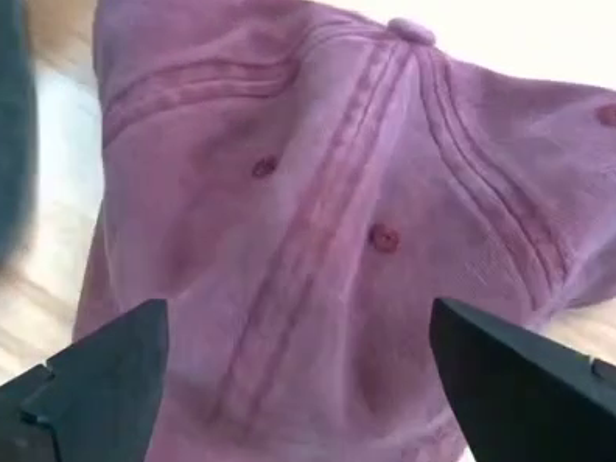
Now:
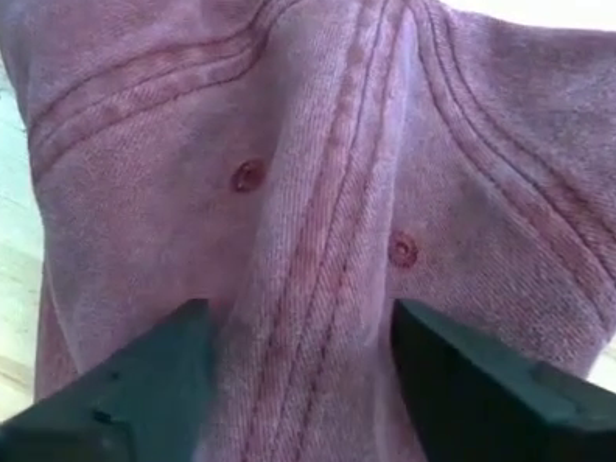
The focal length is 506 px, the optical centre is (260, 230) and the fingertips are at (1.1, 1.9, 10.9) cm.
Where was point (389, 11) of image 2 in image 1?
[397, 54]
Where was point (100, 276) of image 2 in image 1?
[140, 223]
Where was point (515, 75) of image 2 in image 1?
[498, 114]
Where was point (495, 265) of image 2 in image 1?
[457, 252]
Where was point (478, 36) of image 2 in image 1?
[472, 82]
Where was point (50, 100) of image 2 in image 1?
[125, 86]
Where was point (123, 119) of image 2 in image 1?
[175, 107]
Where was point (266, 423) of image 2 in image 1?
[252, 341]
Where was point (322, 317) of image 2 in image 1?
[307, 269]
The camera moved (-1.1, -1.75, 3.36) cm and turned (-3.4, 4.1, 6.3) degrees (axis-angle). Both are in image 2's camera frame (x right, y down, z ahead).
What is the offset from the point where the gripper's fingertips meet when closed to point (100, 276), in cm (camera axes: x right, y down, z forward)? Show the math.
Same point in image 1: (140, 223)
Lens distortion: small
Without the rotation = (140, 223) rotated by (3.4, -4.1, -6.3) degrees = (99, 208)
Shift in y = 208 - 276 = -68 px
Pixels from centre = 208 - 230 = -22 px
Depth = (focal length * move down - pixels from centre * move ahead) / shift = (506 * (-1.75) - (-22) * 3.36) / (-68) = (-885.5 - (-73.92)) / (-68) = -811.58 / (-68) = 11.9 cm
Right of the camera = (x - centre x) * depth / focal length = (100 - 260) * 11.9 / 506 = -3.8 cm
Down from the camera = (y - centre y) * depth / focal length = (276 - 230) * 11.9 / 506 = 1.1 cm
From the fingertips = (right, down, depth) - fingertips = (-3.8, 1.1, 11.9) - (1.1, 1.9, 10.9) = (-4.9, -0.8, 1.0) cm
Between the fingers? maybe
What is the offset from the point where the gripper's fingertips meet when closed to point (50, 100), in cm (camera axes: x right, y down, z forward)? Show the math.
Same point in image 1: (125, 86)
Lens distortion: small
Without the rotation = (125, 86) rotated by (3.4, -4.1, -6.3) degrees = (65, 68)
Shift in y = 68 - 100 = -32 px
Pixels from centre = 68 - 230 = -162 px
Depth = (focal length * move down - pixels from centre * move ahead) / shift = (506 * (-1.75) - (-162) * 3.36) / (-32) = (-885.5 - (-544.32)) / (-32) = -341.18 / (-32) = 10.7 cm
Right of the camera = (x - centre x) * depth / focal length = (50 - 260) * 10.7 / 506 = -4.4 cm
Down from the camera = (y - centre y) * depth / focal length = (100 - 230) * 10.7 / 506 = -2.7 cm
From the fingertips = (right, down, depth) - fingertips = (-4.4, -2.7, 10.7) - (1.1, 1.9, 10.9) = (-5.5, -4.6, -0.2) cm
Between the fingers? no
